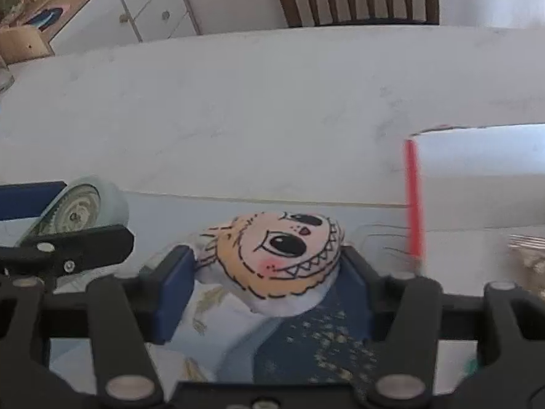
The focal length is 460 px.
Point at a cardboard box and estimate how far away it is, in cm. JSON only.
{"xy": [486, 186], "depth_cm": 30.8}
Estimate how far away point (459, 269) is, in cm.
32.4
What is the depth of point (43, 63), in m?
0.807
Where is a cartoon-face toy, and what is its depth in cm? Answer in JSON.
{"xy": [278, 261], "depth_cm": 12.6}
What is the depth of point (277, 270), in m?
0.124
